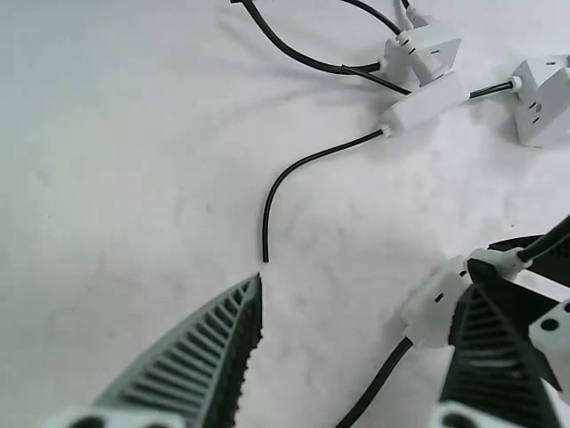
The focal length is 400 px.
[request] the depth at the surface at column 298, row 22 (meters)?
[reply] 0.279 m
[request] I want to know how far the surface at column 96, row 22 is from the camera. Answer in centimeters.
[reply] 26.8 cm
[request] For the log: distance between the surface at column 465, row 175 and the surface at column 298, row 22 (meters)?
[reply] 0.150 m
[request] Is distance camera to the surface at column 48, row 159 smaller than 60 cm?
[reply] yes
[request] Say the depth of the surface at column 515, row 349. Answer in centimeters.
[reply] 9.3 cm
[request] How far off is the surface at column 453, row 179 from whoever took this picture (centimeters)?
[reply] 24.1 cm
